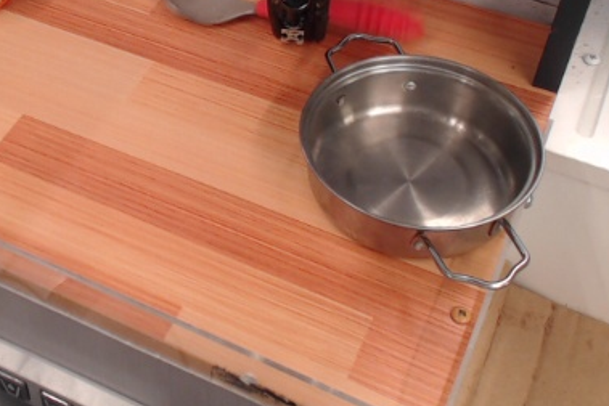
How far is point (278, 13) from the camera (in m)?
0.46
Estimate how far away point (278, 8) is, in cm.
45.8
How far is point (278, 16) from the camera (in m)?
0.46
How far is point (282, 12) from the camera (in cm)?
45.9
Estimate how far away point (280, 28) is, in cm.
48.5
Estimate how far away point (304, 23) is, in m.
0.44
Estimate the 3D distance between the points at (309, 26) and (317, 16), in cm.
2.2
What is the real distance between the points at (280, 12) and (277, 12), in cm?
0.2
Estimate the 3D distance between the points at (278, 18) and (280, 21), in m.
0.02
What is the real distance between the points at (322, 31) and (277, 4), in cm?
3.1
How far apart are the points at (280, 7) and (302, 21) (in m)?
0.02
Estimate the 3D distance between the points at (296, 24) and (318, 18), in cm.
2.3
